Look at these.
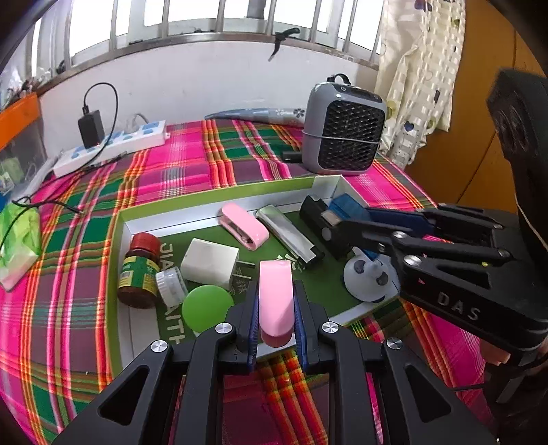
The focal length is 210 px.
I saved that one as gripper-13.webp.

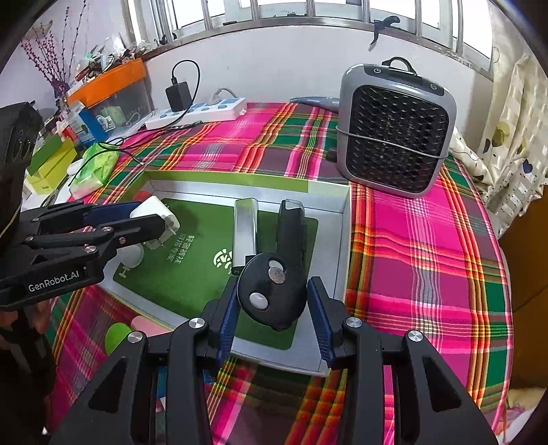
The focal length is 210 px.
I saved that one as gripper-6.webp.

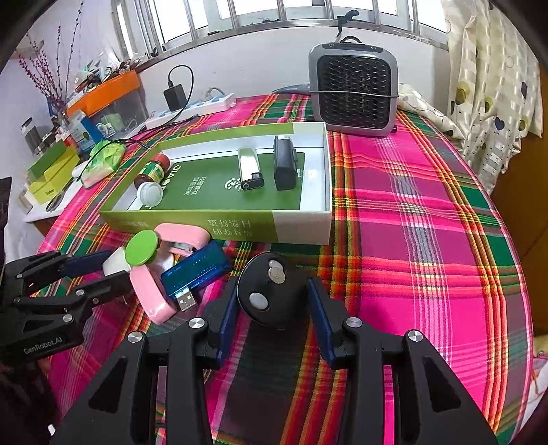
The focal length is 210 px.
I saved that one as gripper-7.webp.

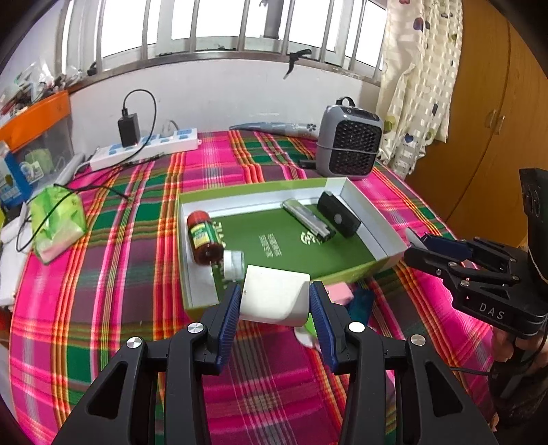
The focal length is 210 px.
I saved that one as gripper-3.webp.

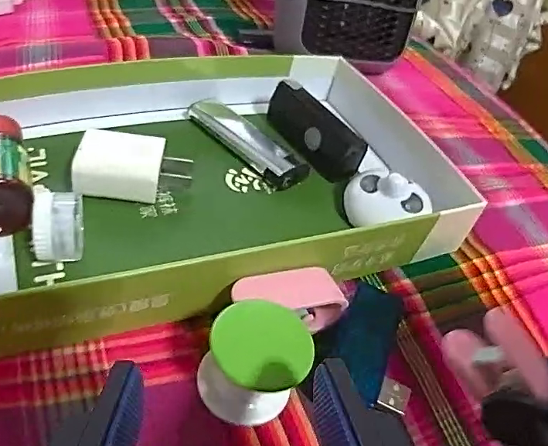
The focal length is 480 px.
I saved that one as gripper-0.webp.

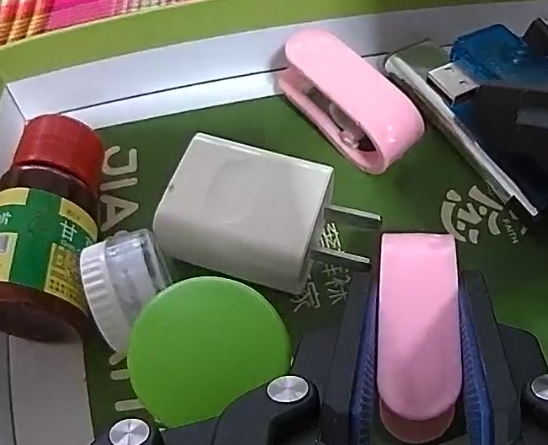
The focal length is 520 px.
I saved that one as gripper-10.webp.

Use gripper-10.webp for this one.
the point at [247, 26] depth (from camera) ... 158 millimetres.
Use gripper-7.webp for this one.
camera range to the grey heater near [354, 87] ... 201 millimetres.
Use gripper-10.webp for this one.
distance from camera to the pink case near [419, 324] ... 102 millimetres.
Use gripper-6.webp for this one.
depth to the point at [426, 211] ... 191 millimetres.
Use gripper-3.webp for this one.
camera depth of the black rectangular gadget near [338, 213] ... 256 millimetres.
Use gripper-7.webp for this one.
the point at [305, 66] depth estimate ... 473 millimetres.
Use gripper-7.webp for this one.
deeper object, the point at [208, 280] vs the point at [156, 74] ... The point at [156, 74].
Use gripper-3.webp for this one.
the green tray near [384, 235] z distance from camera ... 246 millimetres.
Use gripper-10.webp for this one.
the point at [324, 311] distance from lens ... 133 millimetres.
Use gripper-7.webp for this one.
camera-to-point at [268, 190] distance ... 199 millimetres.
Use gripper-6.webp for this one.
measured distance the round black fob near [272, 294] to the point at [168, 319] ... 98 millimetres.
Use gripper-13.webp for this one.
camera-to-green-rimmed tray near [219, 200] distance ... 195 millimetres.
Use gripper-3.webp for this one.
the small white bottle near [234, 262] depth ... 184 millimetres.
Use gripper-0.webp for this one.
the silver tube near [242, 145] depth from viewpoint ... 250 millimetres.
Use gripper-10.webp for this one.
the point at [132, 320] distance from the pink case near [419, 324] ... 63 millimetres.
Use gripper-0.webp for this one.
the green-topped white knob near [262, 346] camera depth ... 143 millimetres.
